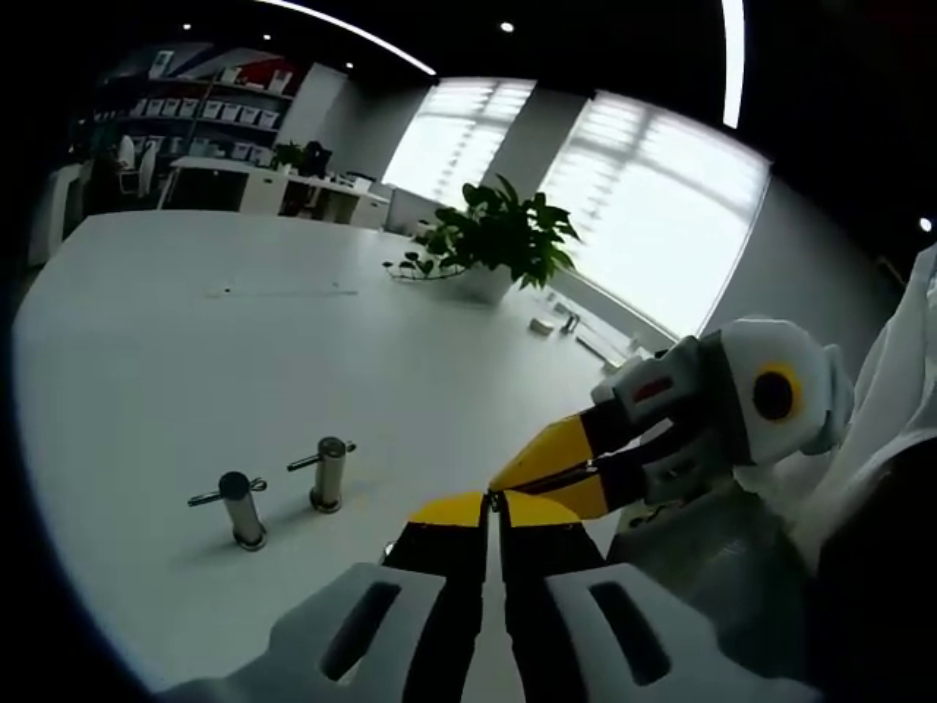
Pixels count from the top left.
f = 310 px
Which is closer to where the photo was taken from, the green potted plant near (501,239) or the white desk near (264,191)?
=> the green potted plant
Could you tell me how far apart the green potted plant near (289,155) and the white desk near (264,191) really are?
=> about 24.5 inches
